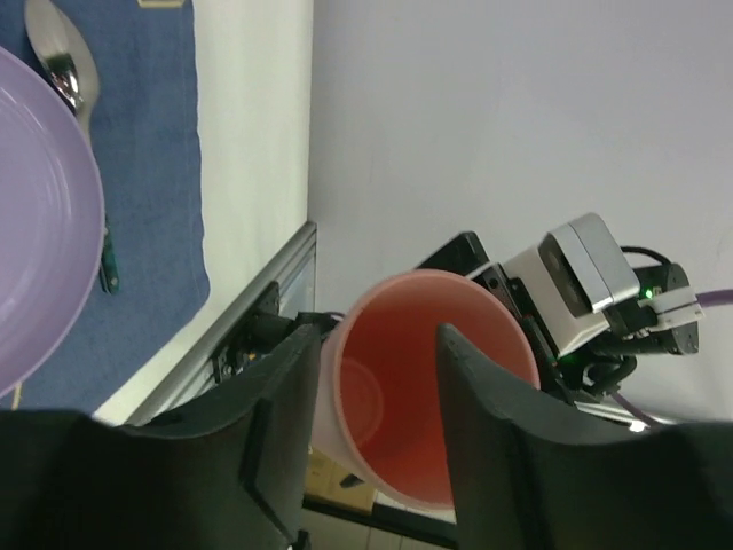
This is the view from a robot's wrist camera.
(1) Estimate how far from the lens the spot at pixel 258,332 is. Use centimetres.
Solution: 65.5 cm
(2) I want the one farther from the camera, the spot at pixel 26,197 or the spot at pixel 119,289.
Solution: The spot at pixel 119,289
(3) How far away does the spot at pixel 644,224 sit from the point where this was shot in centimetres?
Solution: 74.9 cm
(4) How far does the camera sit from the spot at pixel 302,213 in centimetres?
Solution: 82.9 cm
